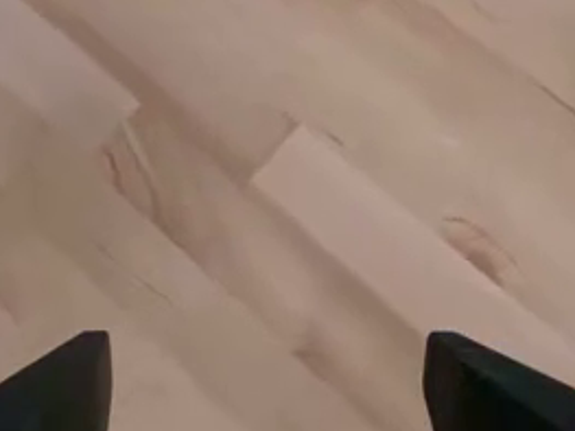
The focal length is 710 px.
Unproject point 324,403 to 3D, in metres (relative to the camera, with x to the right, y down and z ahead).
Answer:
(0.018, 0.093, 0.354)

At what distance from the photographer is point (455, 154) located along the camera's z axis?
0.37m

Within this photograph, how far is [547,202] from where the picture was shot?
36.3 cm

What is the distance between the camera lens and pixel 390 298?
361 millimetres

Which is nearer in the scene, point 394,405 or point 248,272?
point 394,405

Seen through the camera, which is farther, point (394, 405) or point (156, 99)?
point (156, 99)

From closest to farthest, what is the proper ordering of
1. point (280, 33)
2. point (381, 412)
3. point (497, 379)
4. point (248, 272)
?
point (497, 379) < point (381, 412) < point (248, 272) < point (280, 33)

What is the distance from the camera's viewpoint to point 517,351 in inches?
13.76

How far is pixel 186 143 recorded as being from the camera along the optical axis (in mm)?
392

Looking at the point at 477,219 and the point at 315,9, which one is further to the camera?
the point at 315,9

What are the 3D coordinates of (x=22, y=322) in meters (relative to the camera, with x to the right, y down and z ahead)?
(-0.148, 0.060, 0.381)

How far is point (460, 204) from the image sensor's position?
36.8 cm

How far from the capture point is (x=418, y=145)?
376mm

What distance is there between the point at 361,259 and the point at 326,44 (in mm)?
120

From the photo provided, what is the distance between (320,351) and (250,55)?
6.54 inches

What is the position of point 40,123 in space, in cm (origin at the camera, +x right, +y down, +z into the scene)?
(-14.6, -5.4, 40.6)

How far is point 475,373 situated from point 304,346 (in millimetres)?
273

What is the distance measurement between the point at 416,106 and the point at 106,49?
0.18m

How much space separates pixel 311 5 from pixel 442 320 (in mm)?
185

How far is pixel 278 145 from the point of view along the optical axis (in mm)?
385

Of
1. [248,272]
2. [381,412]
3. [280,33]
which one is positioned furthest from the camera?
[280,33]

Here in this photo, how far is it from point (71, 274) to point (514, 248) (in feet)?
0.76

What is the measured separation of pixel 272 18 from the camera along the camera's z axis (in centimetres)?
40.1
